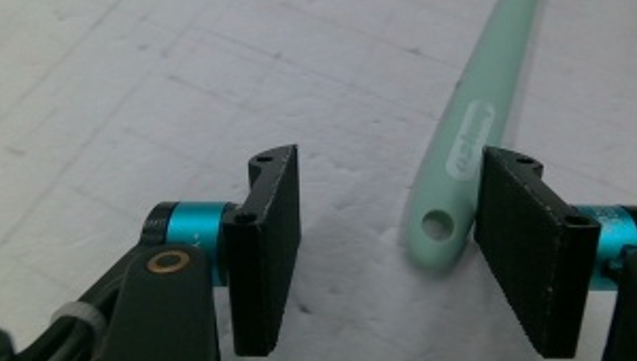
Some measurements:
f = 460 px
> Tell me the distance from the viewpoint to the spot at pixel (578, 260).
6.5 cm.
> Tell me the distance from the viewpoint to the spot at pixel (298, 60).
13.6 cm.
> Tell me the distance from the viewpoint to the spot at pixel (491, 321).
10.2 cm.
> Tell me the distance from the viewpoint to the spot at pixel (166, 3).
14.8 cm.
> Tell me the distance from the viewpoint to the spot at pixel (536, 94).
12.9 cm.
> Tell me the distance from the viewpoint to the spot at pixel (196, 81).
13.4 cm.
